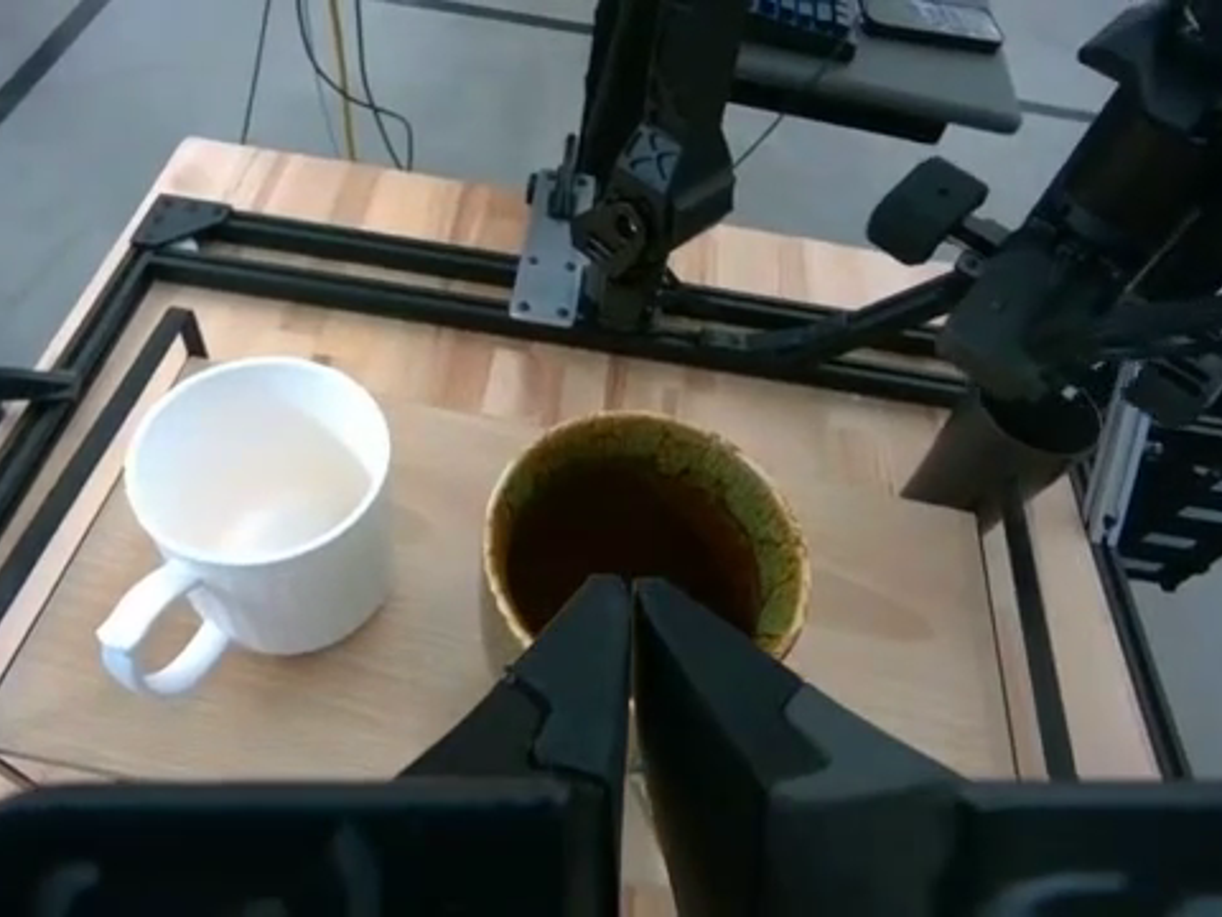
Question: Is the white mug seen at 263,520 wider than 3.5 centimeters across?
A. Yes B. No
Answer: A.

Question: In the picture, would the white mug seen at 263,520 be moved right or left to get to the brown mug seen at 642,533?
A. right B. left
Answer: A.

